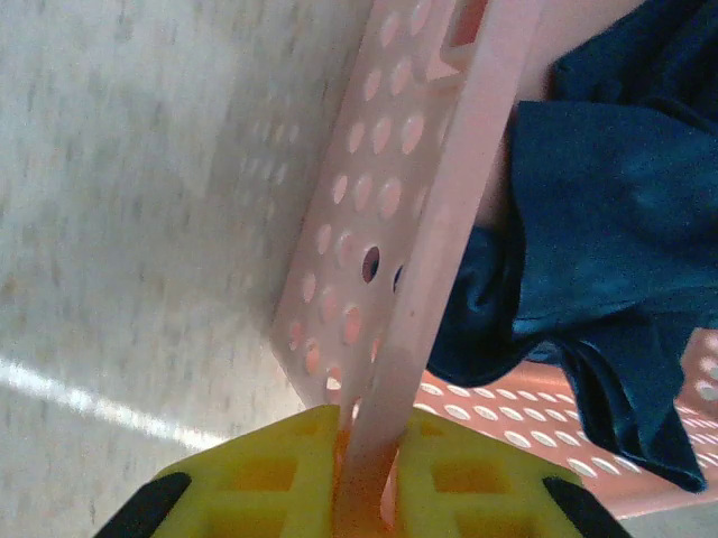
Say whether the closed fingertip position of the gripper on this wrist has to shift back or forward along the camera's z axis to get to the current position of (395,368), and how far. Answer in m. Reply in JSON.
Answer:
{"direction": "back", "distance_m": 0.020}

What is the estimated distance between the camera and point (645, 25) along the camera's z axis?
179 mm

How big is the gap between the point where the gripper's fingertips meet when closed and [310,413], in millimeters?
15

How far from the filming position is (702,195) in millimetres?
152

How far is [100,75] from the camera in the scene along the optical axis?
11.1 cm

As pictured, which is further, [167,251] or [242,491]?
[167,251]

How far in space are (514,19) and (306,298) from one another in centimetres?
8.6

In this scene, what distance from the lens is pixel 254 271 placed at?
0.475 feet

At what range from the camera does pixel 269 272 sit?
14.7 cm

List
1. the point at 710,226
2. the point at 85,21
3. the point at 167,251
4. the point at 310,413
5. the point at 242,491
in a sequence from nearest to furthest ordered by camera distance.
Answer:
the point at 242,491 < the point at 310,413 < the point at 85,21 < the point at 167,251 < the point at 710,226

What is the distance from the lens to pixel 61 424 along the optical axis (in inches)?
5.09

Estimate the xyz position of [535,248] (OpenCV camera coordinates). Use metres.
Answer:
(0.062, -0.007, 0.153)

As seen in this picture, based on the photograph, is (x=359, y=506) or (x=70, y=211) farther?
(x=70, y=211)

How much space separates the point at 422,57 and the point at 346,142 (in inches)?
1.50

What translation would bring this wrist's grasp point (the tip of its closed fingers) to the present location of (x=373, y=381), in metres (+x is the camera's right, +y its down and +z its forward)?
(0.001, -0.015, -0.019)

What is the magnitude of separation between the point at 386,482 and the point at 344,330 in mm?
35

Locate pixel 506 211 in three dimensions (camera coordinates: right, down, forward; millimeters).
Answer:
(57, -22, 170)

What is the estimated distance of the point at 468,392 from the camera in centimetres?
17.0

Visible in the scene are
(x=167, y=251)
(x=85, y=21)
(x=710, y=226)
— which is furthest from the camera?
(x=710, y=226)

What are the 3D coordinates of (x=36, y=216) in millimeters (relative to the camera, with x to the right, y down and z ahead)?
(-84, -13, 113)

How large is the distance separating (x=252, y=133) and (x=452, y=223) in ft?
0.277

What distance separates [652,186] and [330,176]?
0.117m

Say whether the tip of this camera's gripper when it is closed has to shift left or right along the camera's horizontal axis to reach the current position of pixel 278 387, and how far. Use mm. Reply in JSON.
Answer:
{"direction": "left", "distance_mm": 31}

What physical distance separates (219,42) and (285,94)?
23mm

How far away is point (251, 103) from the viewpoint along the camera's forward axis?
0.130m

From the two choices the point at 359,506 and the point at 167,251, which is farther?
the point at 167,251

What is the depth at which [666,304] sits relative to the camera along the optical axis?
16.4cm
